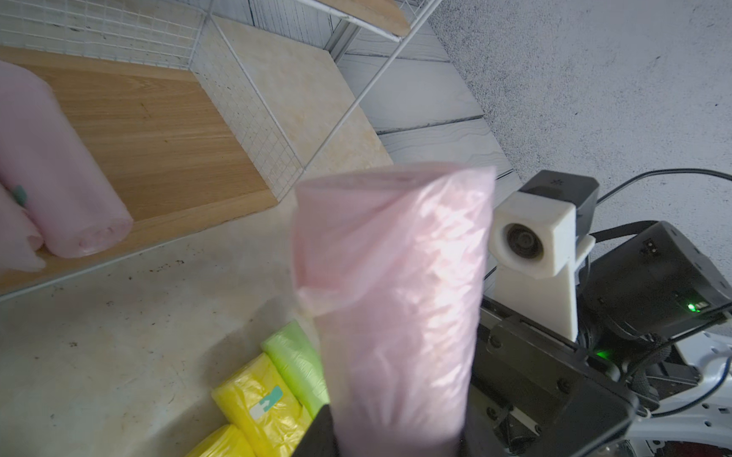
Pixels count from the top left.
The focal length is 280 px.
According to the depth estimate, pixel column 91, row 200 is 21.8 cm from the camera.
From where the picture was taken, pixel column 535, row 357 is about 13.3 cm away.
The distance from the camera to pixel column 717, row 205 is 42.8 cm.
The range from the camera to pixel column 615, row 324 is 15.3 cm.
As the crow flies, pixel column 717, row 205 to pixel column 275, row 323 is 70.7 cm.
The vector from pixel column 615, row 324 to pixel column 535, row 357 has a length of 6.6 cm.
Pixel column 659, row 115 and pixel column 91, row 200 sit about 73.1 cm from each other.
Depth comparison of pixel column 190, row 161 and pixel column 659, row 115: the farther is pixel column 659, row 115.
